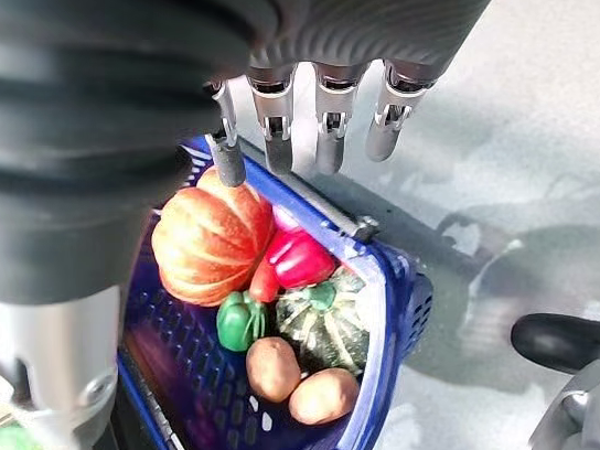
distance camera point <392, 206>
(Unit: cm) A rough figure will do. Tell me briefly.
Somewhere near 64 cm.

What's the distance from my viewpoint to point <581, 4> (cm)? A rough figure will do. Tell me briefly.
Roughly 54 cm from the viewpoint.

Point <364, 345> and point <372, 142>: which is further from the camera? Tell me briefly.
Point <364, 345> is further.

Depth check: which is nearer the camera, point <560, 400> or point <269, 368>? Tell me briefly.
Point <560, 400>, I think.

